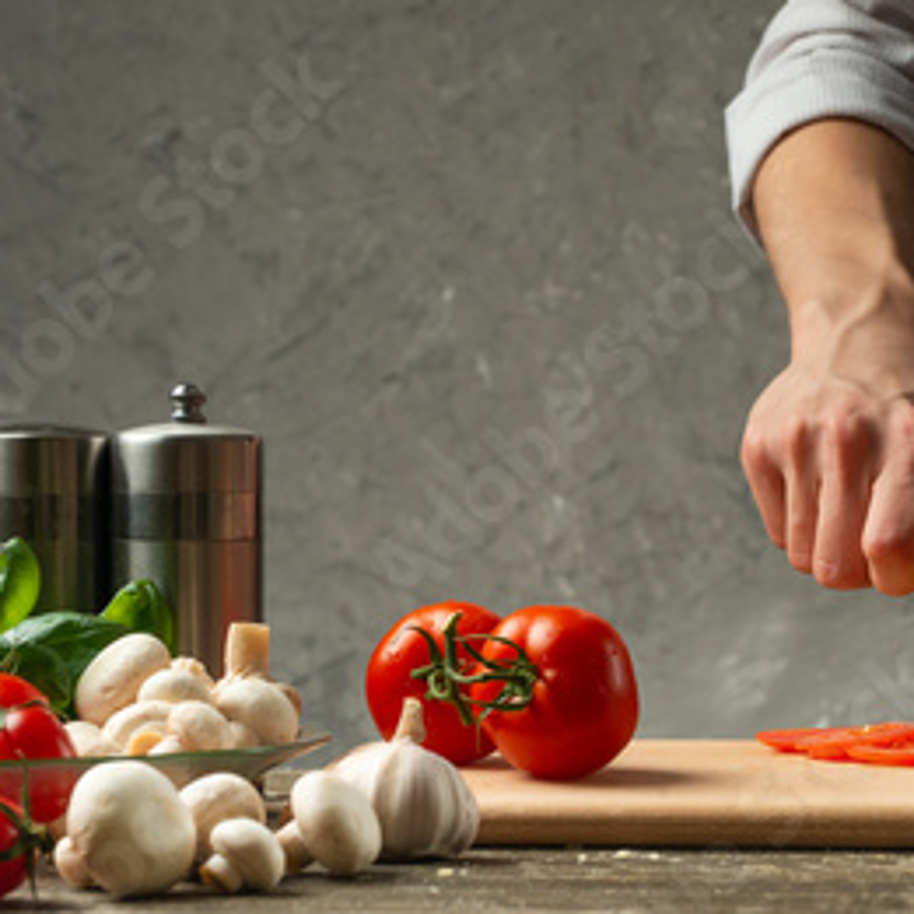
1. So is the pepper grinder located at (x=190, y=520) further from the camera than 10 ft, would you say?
No.
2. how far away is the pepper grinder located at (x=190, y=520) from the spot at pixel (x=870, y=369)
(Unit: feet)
1.0
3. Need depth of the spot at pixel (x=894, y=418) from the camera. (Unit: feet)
4.6
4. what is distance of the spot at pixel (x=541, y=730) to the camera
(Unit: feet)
4.4
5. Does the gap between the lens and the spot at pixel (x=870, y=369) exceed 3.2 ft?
Yes.
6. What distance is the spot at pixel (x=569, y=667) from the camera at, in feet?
4.4
